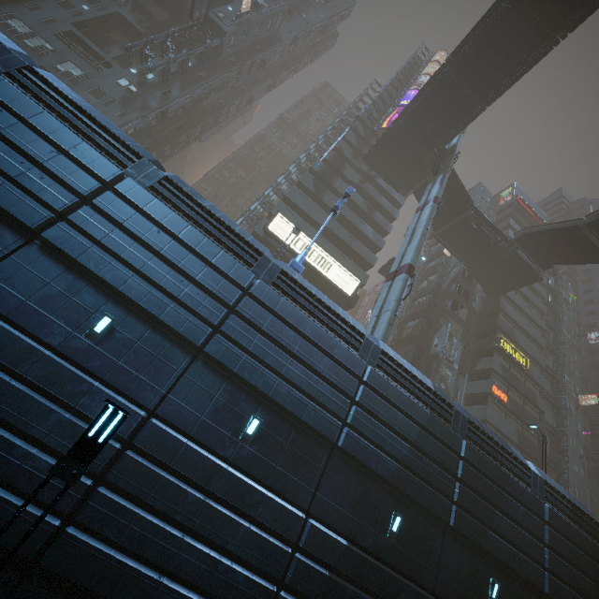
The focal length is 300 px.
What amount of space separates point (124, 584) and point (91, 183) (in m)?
11.6

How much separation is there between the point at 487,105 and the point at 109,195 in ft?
111

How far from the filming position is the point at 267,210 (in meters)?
33.7

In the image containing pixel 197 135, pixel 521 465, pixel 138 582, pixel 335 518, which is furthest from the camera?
pixel 197 135

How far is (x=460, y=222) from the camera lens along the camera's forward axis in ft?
111

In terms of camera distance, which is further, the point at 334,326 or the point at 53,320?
the point at 334,326

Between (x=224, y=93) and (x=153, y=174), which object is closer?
(x=153, y=174)

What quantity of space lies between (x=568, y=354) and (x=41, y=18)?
7702cm

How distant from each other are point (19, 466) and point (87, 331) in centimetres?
351

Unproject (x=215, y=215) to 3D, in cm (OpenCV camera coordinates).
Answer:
(-349, -349, 1249)

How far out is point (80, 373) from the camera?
830cm

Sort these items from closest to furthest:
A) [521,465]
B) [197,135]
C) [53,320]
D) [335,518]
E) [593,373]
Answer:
[53,320]
[335,518]
[521,465]
[197,135]
[593,373]

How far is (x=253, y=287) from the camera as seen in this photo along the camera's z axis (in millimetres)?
11664

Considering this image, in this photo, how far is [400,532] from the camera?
11.1 metres

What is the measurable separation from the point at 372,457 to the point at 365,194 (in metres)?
32.0

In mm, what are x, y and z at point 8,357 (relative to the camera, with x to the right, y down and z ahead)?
(-7505, 1486, 7734)

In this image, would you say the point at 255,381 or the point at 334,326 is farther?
the point at 334,326

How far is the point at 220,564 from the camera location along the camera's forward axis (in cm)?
823

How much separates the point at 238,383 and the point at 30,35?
3789cm

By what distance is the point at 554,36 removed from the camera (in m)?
23.1

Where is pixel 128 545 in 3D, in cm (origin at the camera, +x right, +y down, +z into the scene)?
(-430, 618, 754)

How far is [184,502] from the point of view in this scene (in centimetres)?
835

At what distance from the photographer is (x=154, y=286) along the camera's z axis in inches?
401
